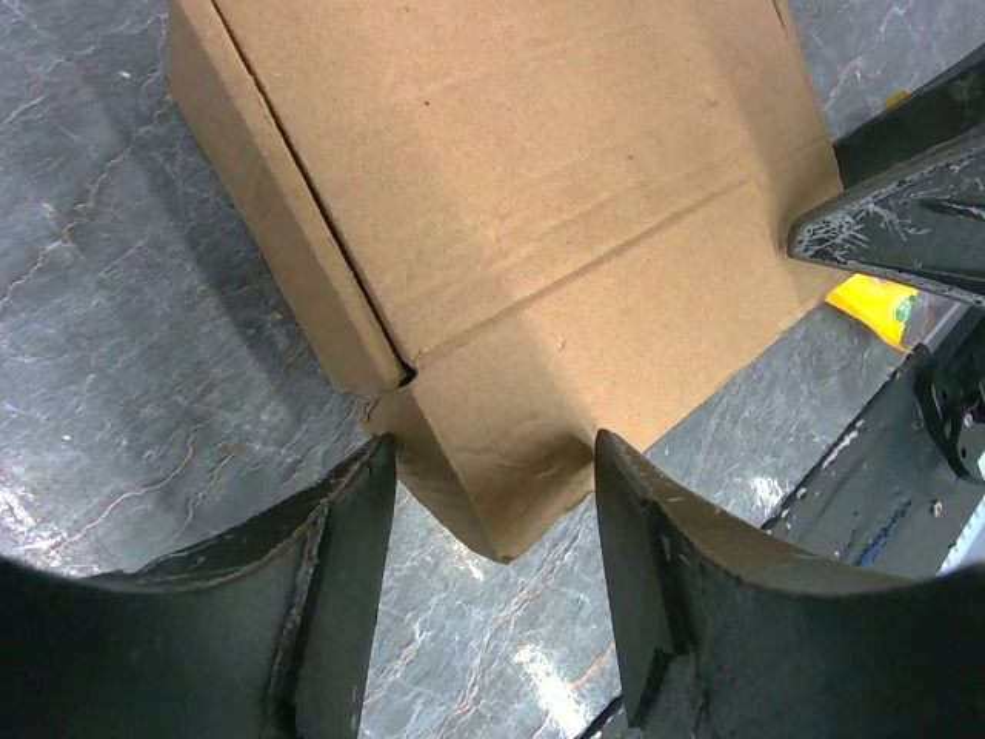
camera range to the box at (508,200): 144 mm
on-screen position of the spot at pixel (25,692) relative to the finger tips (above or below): below
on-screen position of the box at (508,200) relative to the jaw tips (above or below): above
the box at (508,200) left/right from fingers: right: 4 mm
